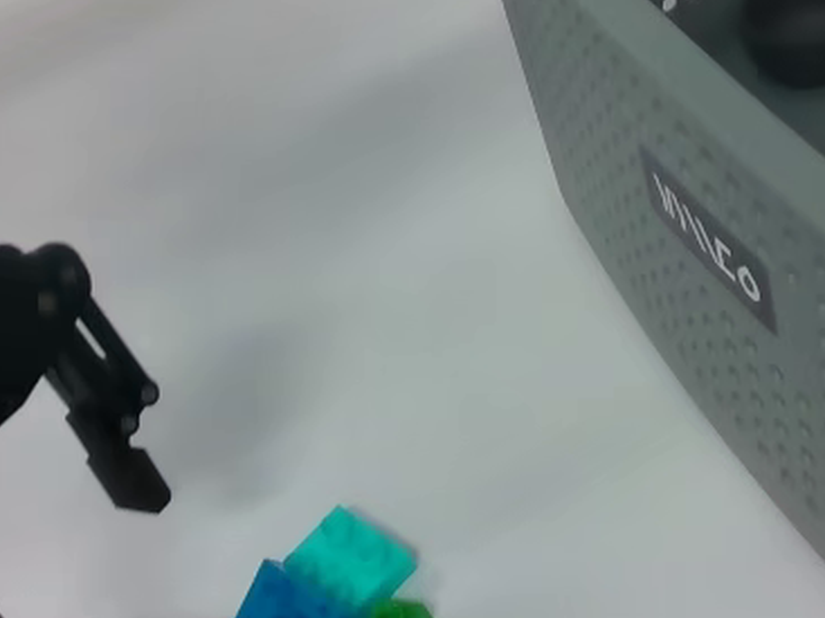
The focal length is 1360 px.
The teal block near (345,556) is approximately 0.03 meters in width.
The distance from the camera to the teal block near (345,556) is 0.40 meters.
